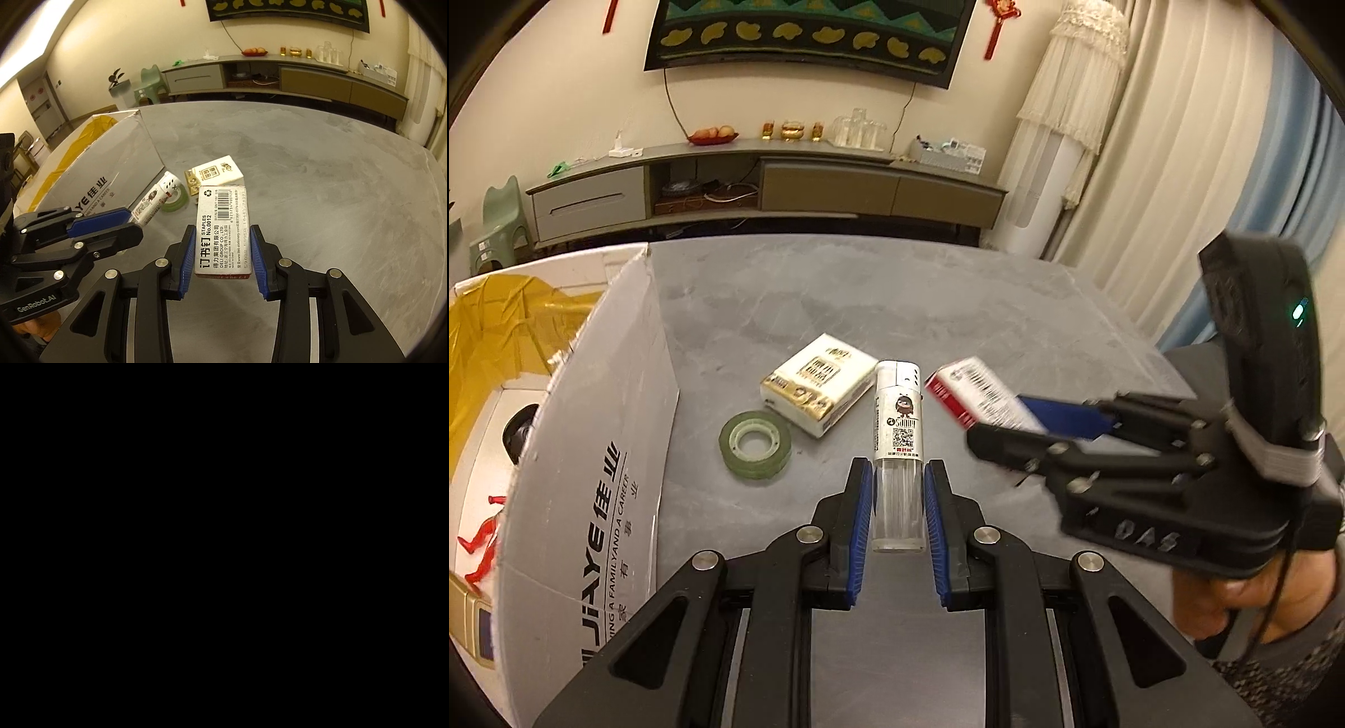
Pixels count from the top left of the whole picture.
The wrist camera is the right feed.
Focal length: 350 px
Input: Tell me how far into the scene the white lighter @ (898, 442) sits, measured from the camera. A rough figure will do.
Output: 13 centimetres
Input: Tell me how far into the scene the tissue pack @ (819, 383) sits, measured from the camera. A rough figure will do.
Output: 23 centimetres
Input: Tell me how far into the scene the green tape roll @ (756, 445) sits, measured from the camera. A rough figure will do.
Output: 21 centimetres
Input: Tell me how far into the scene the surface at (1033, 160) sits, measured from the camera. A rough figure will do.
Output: 139 centimetres
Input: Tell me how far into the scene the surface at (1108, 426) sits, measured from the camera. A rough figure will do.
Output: 15 centimetres
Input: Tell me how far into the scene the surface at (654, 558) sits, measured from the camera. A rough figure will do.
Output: 13 centimetres
